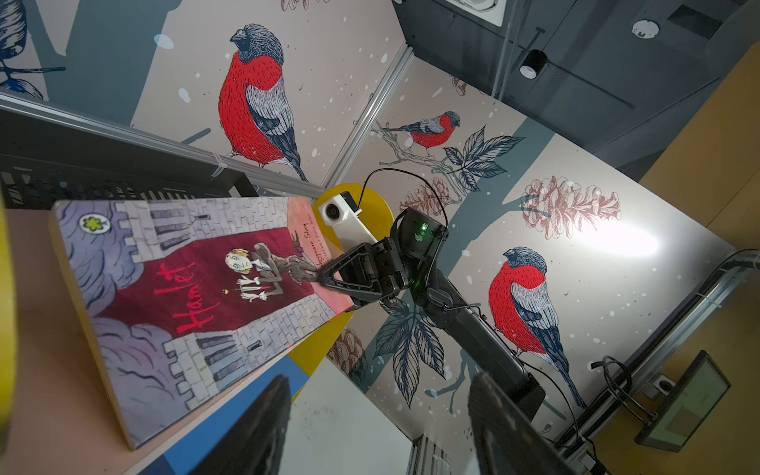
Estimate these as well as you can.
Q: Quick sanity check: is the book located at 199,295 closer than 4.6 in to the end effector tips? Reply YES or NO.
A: NO
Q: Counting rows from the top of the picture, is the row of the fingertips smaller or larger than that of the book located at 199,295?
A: larger
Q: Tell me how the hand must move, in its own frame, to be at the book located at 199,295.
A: 4.8 in to the left / 1.3 in down / 3.4 in forward
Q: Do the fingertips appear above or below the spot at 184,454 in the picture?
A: above
